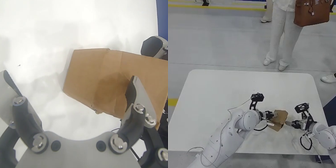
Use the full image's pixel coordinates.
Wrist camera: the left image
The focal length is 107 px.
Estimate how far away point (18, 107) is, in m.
0.073
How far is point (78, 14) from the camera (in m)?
0.201
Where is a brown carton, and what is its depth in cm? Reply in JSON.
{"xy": [97, 70], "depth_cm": 15.1}
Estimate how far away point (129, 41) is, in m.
0.288
